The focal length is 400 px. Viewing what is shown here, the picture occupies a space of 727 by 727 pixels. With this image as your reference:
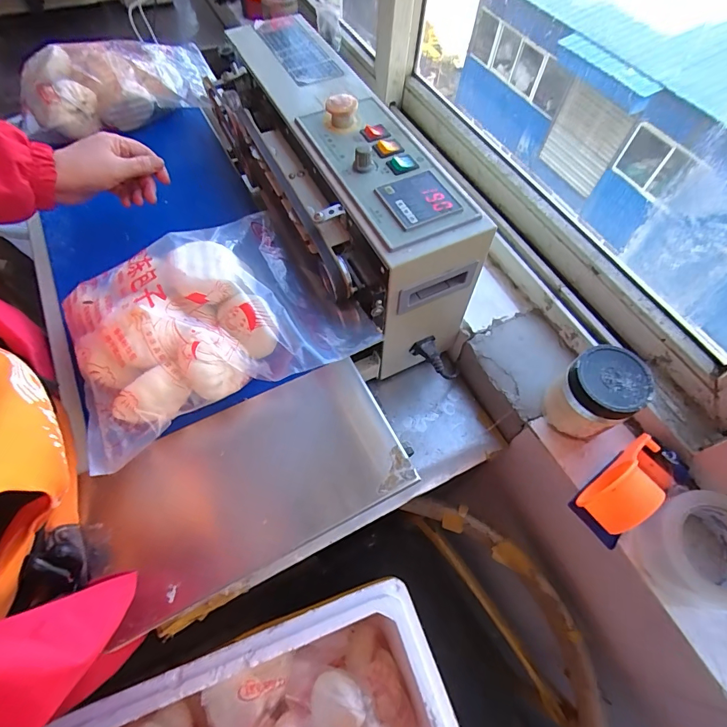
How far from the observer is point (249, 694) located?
0.557 meters

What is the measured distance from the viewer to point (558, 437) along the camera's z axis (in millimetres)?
520

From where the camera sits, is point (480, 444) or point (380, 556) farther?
point (380, 556)

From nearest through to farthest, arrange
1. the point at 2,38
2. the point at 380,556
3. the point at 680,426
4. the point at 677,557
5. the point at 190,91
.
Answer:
the point at 677,557 → the point at 680,426 → the point at 190,91 → the point at 380,556 → the point at 2,38

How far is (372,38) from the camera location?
83.3 cm

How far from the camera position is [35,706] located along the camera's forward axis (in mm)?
254

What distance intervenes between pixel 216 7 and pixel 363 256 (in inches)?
49.65

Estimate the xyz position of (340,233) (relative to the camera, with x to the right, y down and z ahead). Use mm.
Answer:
(-26, -148, 456)

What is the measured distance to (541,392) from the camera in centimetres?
53.3

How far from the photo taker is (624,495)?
40.4 centimetres

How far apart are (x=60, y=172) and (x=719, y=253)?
72.6cm

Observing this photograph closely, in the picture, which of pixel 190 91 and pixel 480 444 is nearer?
pixel 480 444

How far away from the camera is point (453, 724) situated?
484 mm

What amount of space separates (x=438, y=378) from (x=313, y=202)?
1.038 ft

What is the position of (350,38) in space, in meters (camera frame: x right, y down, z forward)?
(-0.029, -0.714, 0.885)

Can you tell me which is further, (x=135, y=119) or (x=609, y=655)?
(x=135, y=119)

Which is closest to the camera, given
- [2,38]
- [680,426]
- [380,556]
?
[680,426]

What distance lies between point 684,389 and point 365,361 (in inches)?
16.10

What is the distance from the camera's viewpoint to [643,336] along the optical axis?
20.98 inches

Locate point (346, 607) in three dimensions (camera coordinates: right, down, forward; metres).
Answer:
(-0.023, 0.322, 0.531)

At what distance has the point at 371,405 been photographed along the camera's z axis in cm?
43.9

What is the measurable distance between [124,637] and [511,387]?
49.6 centimetres

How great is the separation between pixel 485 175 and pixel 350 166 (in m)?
0.348
